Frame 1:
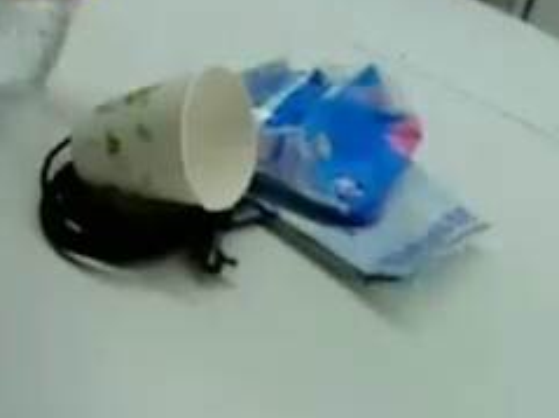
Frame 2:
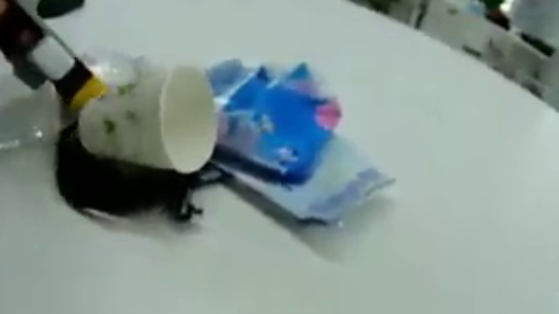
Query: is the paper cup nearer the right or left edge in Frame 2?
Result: Left
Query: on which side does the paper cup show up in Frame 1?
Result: Left
